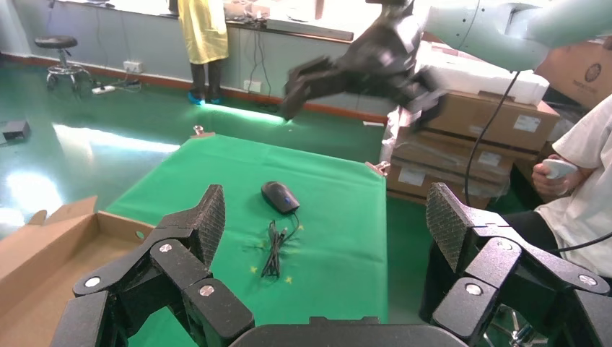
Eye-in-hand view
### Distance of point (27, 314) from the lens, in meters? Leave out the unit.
0.407

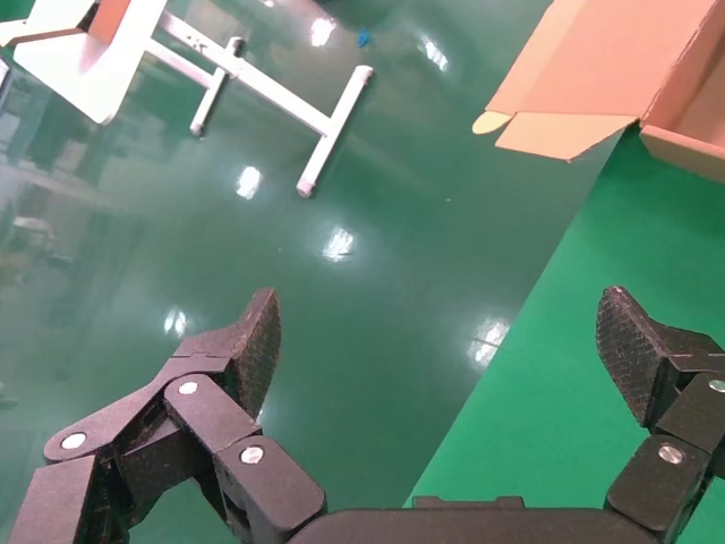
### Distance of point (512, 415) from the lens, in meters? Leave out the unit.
0.376

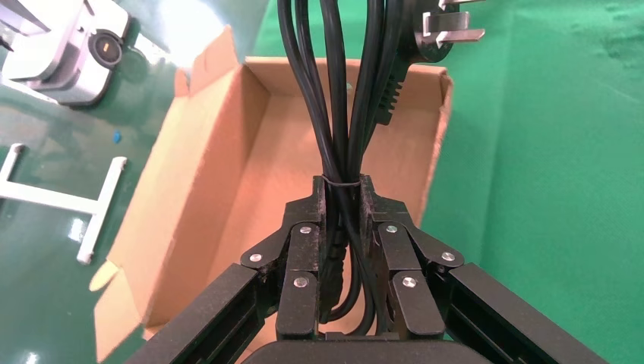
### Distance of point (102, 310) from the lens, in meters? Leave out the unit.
0.335

